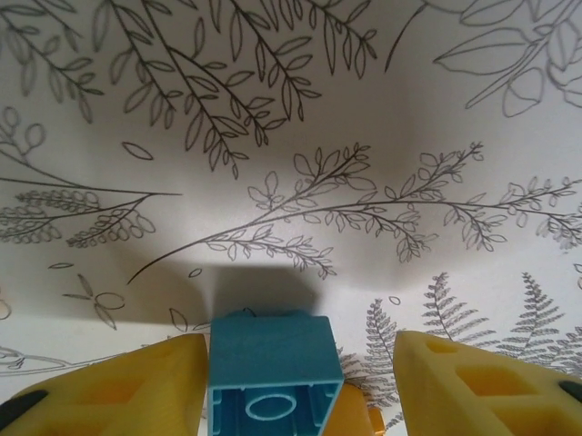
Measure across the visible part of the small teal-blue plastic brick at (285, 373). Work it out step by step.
True span ≈ 3.1 cm
Endpoints: (208, 373), (342, 373)
Span in pixels = 342 - 208 = 134 px
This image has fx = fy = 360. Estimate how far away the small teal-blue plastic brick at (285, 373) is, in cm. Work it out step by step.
Distance from the camera = focal length × true span / span in pixels = 360 × 3.1 / 134 = 8.3 cm
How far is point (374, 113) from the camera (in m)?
0.070
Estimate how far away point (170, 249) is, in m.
0.083
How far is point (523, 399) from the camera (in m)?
0.059
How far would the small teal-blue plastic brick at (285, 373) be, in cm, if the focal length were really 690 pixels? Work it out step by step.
Distance from the camera = focal length × true span / span in pixels = 690 × 3.1 / 134 = 16.0 cm
